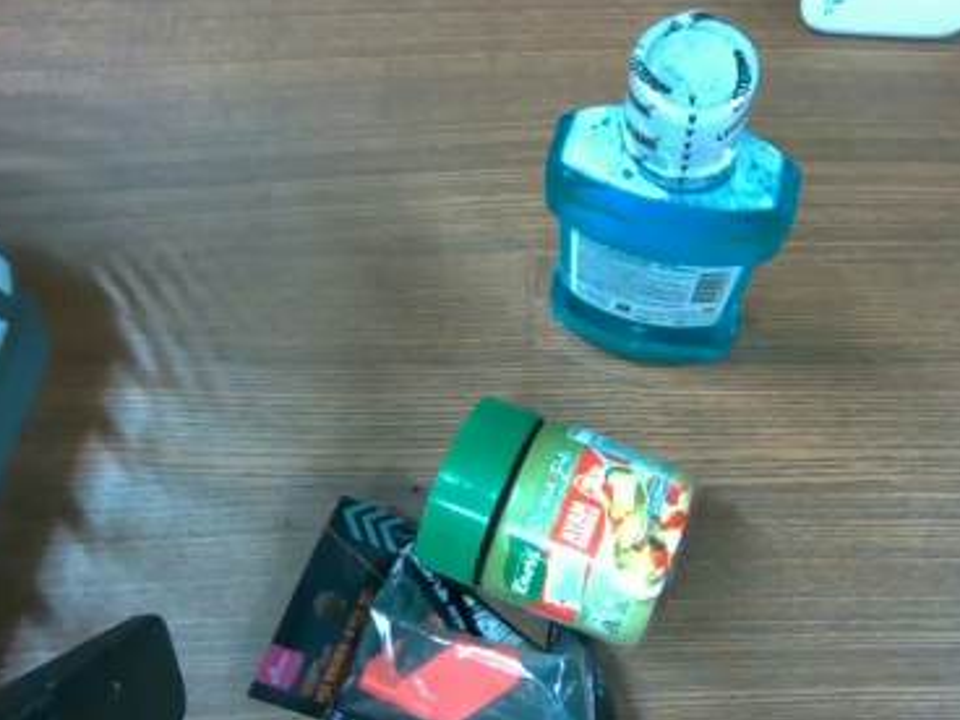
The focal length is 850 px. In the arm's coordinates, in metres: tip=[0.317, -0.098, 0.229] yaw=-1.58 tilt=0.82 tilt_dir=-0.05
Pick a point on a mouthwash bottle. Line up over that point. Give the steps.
Mouthwash bottle: pixel (671, 189)
Going straight down, the gripper lands at: (580, 673)
Offset right in the image ≈ 0.022 m
Offset up in the image ≈ 0.124 m
Image right, in the arm's axes = (cos(yaw), sin(yaw)) = (cos(-1.58), sin(-1.58)) = (-0.009, -1.000)
Image up, in the arm's axes = (-sin(yaw), cos(yaw)) = (1.000, -0.009)
Move = offset right * image right + offset up * image up = 0.022 * (-0.009, -1.000) + 0.124 * (1.000, -0.009) = (0.124, -0.023) m
New position = tip + move = (0.317, -0.098) + (0.124, -0.023) = (0.441, -0.121) m
Length of the move = sqrt(0.124^2 + (-0.023)^2) = 0.126 m
Lined up to begin with (within 0.02 m)? 0.126 >= 0.02, so no
